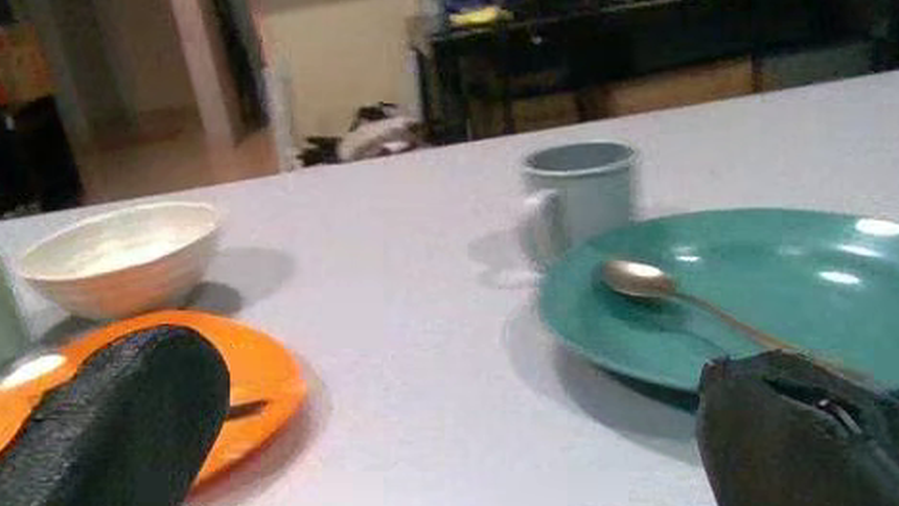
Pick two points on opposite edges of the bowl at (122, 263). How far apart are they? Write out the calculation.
True size ≈ 12.8 cm
Edges: (31, 286), (215, 240)
Size in the image = √((215 − 31)² + (286 − 240)²) = 190 px
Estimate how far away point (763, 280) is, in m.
0.47
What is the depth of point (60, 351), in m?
0.53
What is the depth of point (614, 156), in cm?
54.5
